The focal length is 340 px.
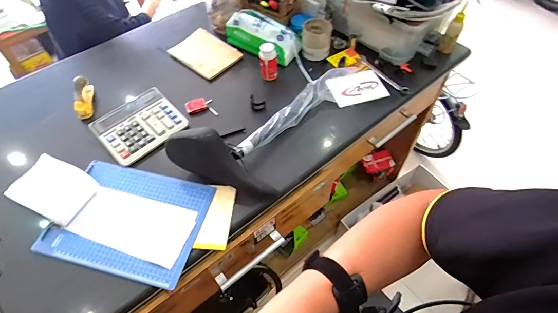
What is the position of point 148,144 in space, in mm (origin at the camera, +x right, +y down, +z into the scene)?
(-315, -29, 812)

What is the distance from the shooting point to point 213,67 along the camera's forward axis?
0.945m

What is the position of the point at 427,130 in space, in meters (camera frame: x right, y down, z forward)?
(0.783, -0.137, 1.768)

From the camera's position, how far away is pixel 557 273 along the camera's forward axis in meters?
0.213

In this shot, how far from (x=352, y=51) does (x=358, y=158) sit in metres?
0.330

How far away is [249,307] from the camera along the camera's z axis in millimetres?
1197

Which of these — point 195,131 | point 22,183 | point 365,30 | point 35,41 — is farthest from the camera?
point 35,41

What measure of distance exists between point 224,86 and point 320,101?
0.282 meters

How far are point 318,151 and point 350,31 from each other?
0.396 metres

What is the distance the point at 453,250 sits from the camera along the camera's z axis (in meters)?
0.309

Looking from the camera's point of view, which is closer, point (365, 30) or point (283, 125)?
point (283, 125)

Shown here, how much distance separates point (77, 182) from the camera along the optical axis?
2.447ft

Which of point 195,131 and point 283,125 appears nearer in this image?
point 195,131

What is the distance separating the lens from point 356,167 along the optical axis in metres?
1.625

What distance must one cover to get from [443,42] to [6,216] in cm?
124.5

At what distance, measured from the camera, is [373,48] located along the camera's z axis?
104.4 centimetres

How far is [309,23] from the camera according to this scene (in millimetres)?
983

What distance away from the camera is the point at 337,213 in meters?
1.573

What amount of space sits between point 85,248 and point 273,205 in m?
0.396

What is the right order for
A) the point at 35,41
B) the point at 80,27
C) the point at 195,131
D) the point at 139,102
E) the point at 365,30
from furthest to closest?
the point at 35,41 → the point at 80,27 → the point at 365,30 → the point at 139,102 → the point at 195,131

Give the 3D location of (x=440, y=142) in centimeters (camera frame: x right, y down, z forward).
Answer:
(83.6, -7.1, 174.3)

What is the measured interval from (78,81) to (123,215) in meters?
0.431

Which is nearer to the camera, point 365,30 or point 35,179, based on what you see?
point 35,179
